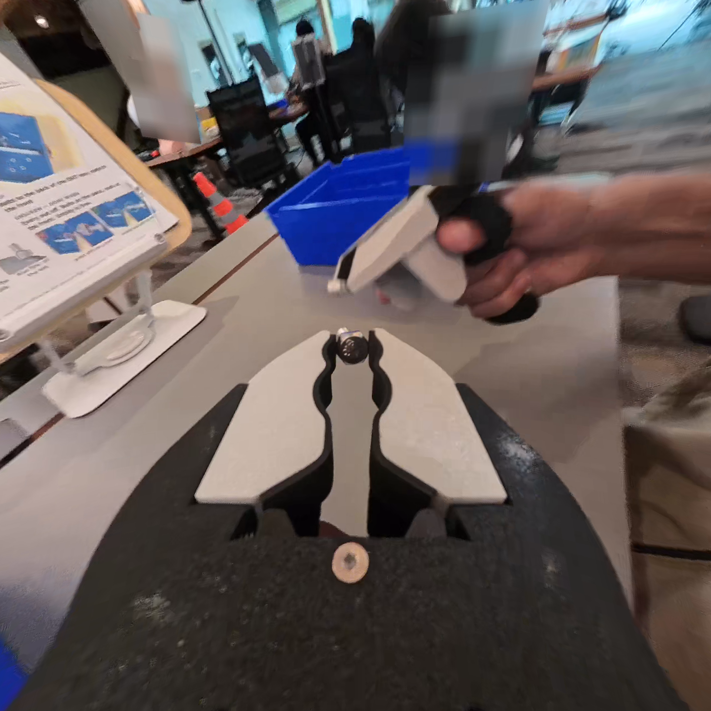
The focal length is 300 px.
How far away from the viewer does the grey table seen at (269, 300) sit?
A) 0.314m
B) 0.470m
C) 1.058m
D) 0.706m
B) 0.470m
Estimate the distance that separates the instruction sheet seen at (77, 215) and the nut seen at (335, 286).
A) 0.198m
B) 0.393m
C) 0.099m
B) 0.393m
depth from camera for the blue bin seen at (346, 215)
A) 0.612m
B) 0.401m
B) 0.401m
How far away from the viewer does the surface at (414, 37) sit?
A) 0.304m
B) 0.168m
B) 0.168m
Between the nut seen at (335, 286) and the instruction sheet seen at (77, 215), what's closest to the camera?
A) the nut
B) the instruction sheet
A) the nut
